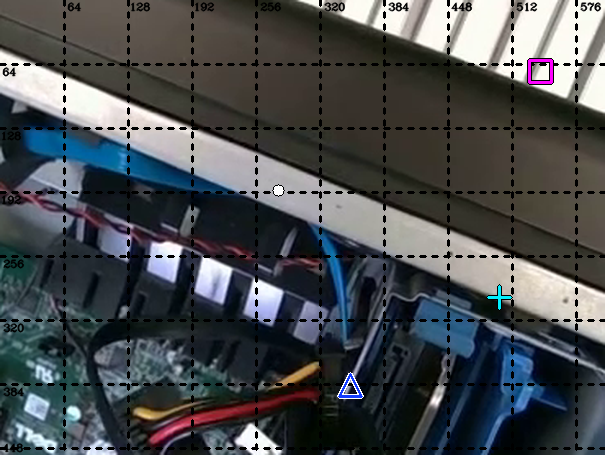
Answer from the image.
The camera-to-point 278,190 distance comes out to 6 in.
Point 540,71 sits 12 in from the camera.
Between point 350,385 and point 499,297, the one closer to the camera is point 499,297.
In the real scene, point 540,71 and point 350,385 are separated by 8 in, point to point.
